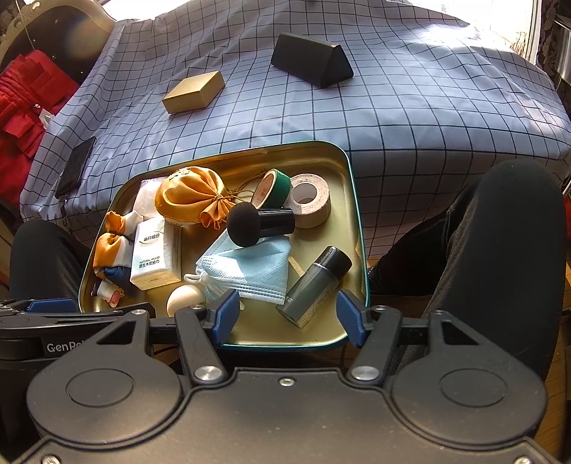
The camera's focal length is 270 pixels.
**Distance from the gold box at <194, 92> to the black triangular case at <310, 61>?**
about 7.8 inches

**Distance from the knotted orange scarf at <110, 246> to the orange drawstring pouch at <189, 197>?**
about 4.3 inches

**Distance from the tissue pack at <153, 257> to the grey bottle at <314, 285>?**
about 6.4 inches

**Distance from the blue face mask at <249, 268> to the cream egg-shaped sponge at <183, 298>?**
about 2.6 inches

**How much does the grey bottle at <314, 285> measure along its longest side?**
about 2.8 inches

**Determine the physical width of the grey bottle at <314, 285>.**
about 1.0 inches

